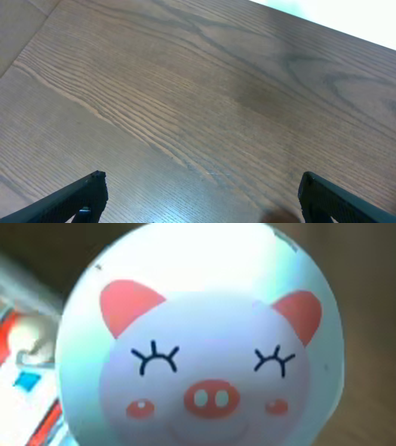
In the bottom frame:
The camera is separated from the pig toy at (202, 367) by 7.6 centimeters.
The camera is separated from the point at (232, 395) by 7.7 centimeters.
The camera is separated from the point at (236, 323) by 7.5 centimeters.
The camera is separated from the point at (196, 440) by 7.8 centimeters.
